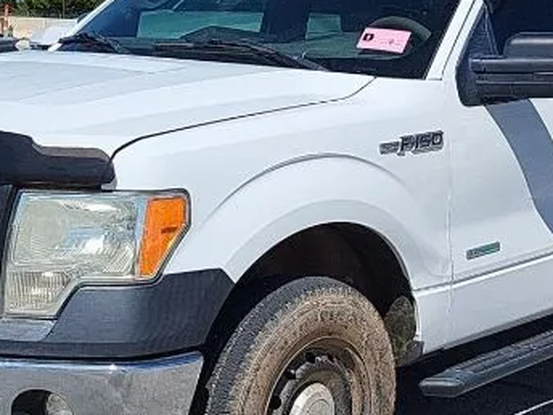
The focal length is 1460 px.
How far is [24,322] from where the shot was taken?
390cm

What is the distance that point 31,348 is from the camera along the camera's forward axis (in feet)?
12.7

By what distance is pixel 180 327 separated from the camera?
155 inches

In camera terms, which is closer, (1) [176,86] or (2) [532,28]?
(1) [176,86]

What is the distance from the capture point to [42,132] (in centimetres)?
393

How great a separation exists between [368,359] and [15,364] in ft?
3.76

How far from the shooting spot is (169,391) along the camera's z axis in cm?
394

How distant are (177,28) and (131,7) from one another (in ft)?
1.43

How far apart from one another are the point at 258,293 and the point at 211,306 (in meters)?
0.28

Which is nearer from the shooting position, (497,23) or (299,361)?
(299,361)

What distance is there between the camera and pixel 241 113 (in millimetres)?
4234

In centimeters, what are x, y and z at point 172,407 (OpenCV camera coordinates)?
(-28, 54, 395)

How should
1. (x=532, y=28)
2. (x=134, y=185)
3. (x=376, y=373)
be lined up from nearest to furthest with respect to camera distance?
(x=134, y=185) → (x=376, y=373) → (x=532, y=28)

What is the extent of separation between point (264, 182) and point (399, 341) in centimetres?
93

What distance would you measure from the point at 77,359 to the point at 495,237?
171 centimetres

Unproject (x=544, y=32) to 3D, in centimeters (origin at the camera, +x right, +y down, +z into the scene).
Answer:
(96, -63, 521)

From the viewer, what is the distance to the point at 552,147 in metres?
5.18

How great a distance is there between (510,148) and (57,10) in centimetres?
5654

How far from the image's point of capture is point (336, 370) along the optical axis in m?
4.44

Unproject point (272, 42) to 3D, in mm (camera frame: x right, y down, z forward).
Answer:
(-13, -576, 5132)

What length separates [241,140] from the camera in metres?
4.10

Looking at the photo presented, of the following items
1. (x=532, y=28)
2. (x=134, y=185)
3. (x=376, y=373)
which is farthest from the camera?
(x=532, y=28)

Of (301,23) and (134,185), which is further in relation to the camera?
(301,23)
